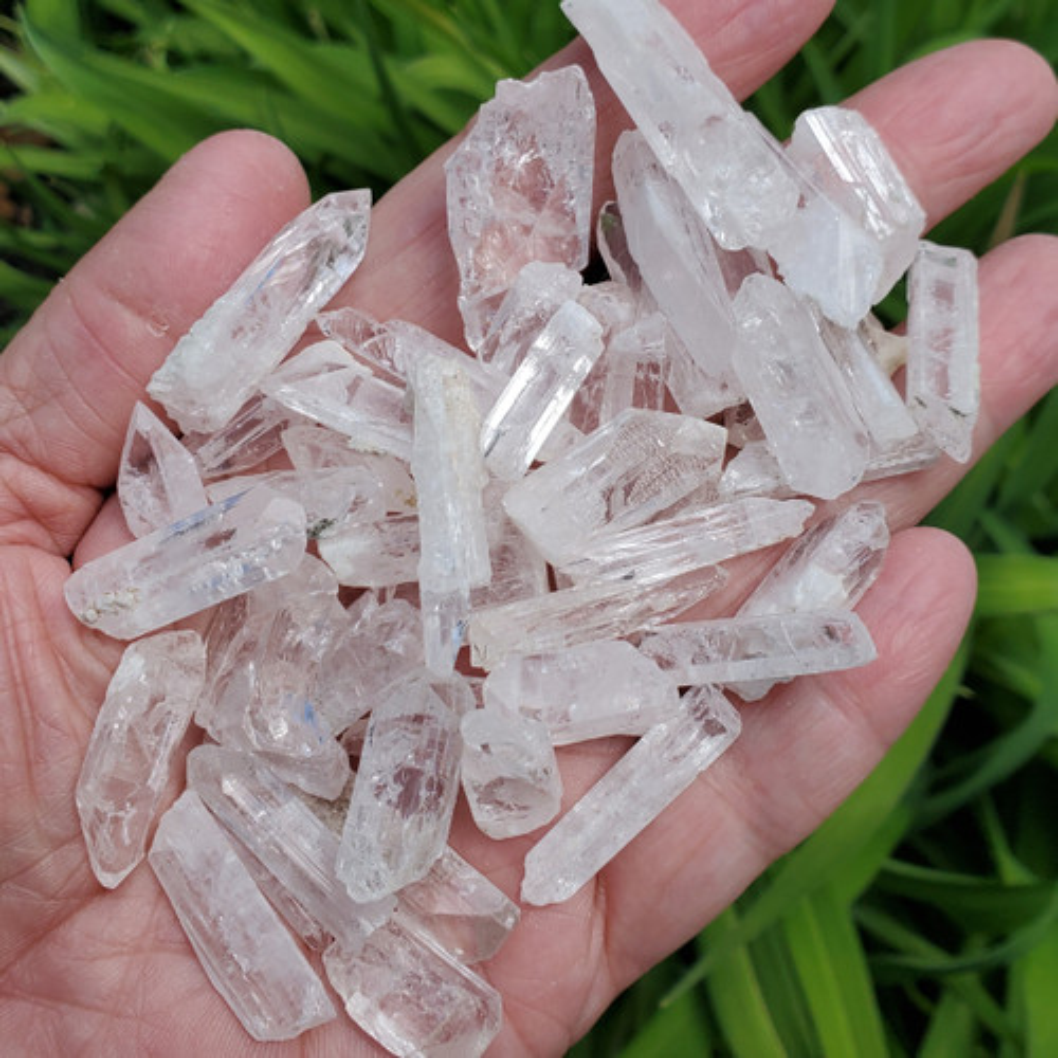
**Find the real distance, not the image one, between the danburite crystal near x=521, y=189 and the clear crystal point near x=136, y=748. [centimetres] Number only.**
8.4

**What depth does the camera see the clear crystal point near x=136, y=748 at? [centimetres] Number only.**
23.2

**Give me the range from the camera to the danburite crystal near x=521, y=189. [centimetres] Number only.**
25.0

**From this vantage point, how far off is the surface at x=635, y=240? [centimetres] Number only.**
24.7

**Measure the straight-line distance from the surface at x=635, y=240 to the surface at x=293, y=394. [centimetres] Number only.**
4.7

